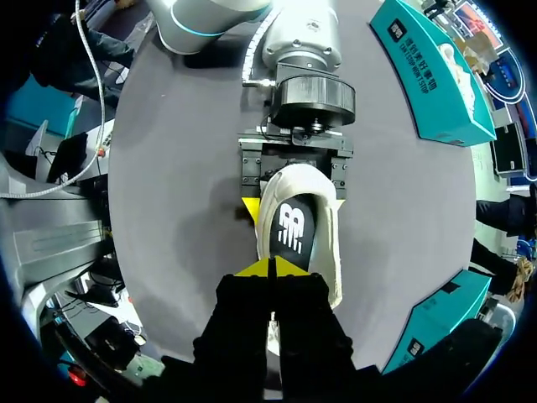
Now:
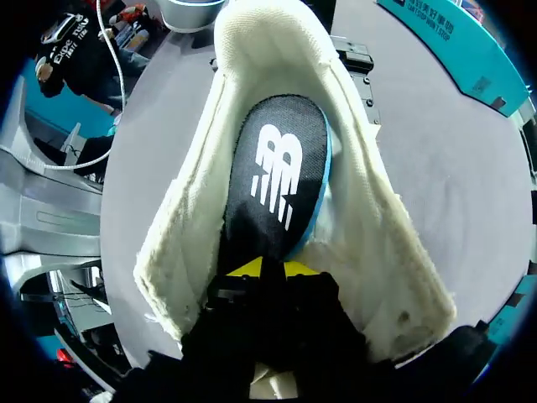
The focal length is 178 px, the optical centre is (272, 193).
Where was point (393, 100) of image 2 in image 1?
[360, 158]
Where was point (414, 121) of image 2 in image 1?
[371, 175]
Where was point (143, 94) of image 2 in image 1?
[136, 115]
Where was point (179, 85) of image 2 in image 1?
[181, 117]
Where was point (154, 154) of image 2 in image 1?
[172, 191]
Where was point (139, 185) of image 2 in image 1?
[162, 217]
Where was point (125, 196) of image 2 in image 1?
[146, 225]
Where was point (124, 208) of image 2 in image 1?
[148, 236]
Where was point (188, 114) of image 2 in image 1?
[200, 158]
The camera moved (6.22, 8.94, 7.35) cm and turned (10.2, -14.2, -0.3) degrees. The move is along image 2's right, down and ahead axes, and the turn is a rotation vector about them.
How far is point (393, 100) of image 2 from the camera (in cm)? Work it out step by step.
In image 1: (360, 158)
Lens distortion: too large to triangulate
Depth ≈ 14.1 cm
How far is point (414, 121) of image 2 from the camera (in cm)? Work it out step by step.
In image 1: (371, 175)
Lens distortion: too large to triangulate
Depth ≈ 13.2 cm
